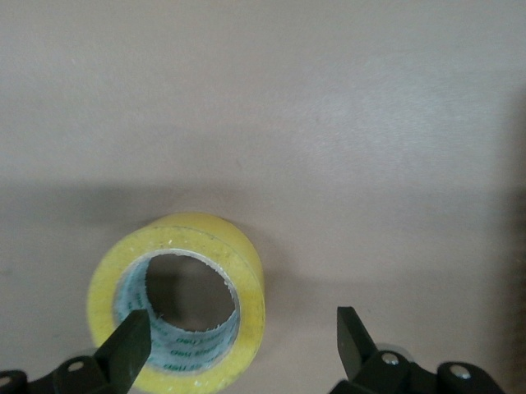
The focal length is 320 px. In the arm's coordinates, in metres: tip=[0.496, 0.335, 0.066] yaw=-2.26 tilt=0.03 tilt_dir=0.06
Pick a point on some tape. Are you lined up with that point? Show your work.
Tape: at (189, 361)
Where the gripper would land: (245, 301)
Gap right in the picture ≈ -0.038 m
Gap up in the picture ≈ -0.047 m
Picture right, in the arm's axes = (cos(yaw), sin(yaw)) = (cos(-2.26), sin(-2.26)) = (-0.636, -0.772)
Picture up, in the arm's axes = (-sin(yaw), cos(yaw)) = (0.772, -0.636)
Move = gap right · picture right + gap up · picture up = -0.038 · (-0.636, -0.772) + (-0.047) · (0.772, -0.636) = (-0.012, 0.059) m
Goal = tip + move = (0.496, 0.335) + (-0.012, 0.059) = (0.484, 0.394) m
Distance to move = √((-0.012)² + 0.059²) = 0.060 m
Lined up (within 0.02 m)? 0.060 ≥ 0.02, so no
